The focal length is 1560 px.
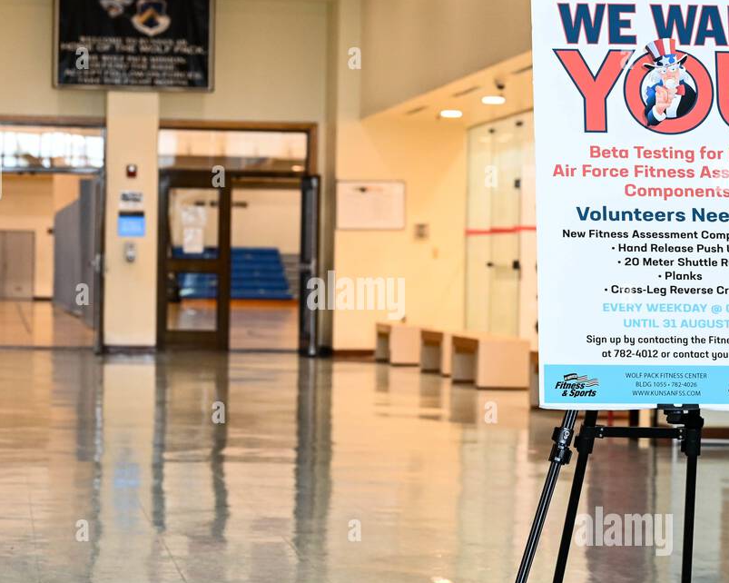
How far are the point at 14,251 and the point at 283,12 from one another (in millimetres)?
21146

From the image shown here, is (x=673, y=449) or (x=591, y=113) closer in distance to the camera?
(x=591, y=113)

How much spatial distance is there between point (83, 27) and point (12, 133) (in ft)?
4.92

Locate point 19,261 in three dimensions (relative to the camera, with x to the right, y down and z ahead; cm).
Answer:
(-848, -75, 3837)

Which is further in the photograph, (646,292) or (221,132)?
(221,132)

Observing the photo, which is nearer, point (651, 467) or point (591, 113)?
point (591, 113)

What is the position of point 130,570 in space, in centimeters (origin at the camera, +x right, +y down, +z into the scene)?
(-78, 93, 518)

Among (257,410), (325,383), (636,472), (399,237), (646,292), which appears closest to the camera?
(646,292)

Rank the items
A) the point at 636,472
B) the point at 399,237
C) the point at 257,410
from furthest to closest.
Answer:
the point at 399,237 → the point at 257,410 → the point at 636,472

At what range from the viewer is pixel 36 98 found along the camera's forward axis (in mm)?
18274

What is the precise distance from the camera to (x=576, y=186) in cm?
357

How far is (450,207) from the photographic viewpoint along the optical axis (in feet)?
59.3

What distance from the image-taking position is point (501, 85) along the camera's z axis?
46.6 feet

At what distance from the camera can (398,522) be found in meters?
6.33

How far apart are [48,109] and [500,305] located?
19.4ft

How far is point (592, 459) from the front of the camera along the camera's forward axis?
28.0ft

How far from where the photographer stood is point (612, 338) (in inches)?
141

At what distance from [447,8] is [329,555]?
31.9 feet

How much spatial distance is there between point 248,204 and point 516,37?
20853mm

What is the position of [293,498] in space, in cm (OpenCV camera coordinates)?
(-32, 92, 697)

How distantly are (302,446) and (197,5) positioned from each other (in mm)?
10389

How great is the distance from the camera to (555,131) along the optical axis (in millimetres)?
3593

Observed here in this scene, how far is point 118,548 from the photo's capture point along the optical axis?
559 centimetres
